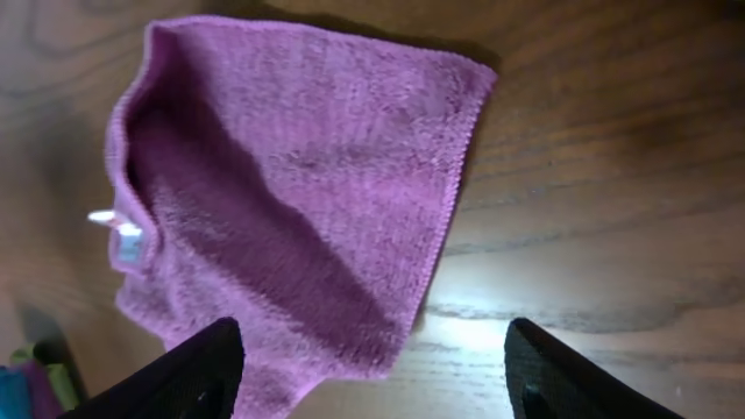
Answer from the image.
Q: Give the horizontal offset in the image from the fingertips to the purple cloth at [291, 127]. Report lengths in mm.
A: 37 mm left
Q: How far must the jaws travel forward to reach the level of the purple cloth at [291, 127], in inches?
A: 4.1 in
